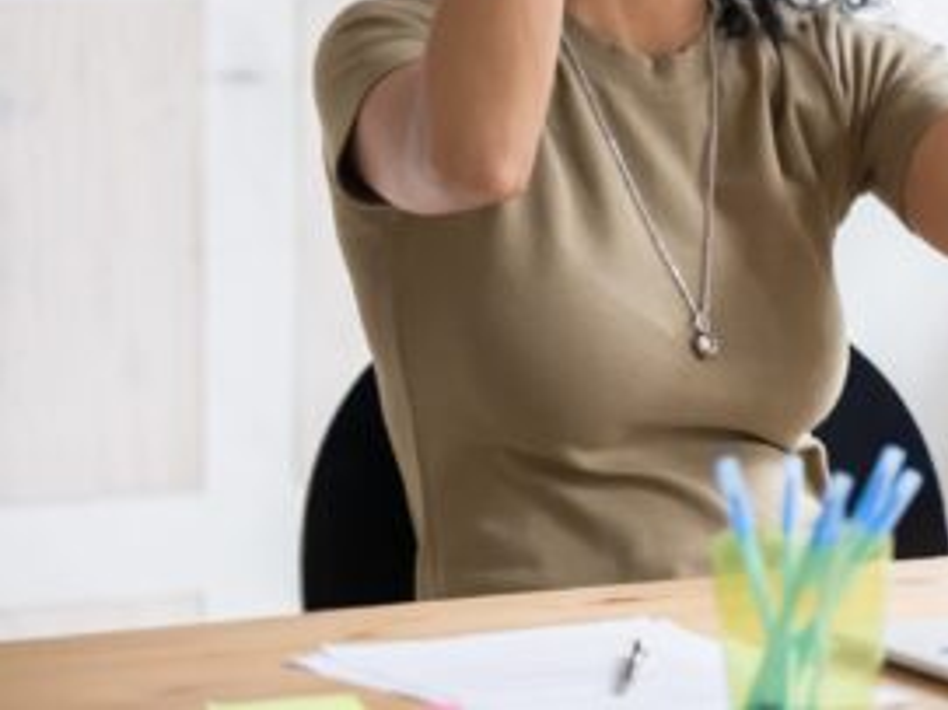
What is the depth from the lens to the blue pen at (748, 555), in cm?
256.9
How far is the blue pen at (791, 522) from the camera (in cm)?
257.4
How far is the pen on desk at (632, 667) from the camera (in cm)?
289.3
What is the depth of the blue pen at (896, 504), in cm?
262.2
